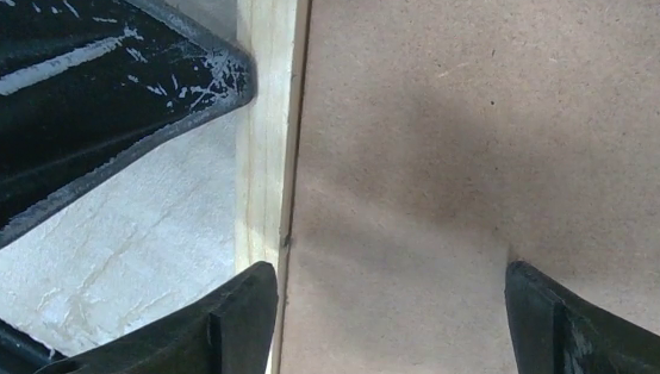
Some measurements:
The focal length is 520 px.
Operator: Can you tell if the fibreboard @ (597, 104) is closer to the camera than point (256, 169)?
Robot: Yes
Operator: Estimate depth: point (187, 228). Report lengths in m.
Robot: I'd estimate 0.194m.
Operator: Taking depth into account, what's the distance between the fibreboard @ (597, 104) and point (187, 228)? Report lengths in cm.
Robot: Straight line: 14.2cm.
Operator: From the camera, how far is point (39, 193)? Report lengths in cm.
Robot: Depth: 10.4cm.
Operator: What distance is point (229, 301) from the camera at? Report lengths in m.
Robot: About 0.110m from the camera.
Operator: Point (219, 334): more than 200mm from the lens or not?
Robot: No
